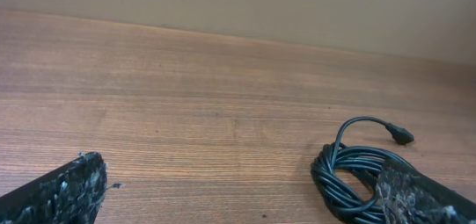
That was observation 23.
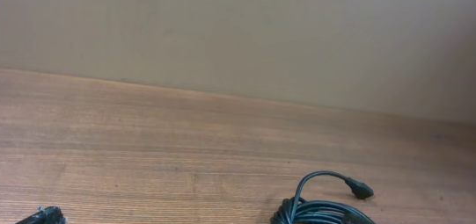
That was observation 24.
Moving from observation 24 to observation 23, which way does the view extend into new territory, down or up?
down

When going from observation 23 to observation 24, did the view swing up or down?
up

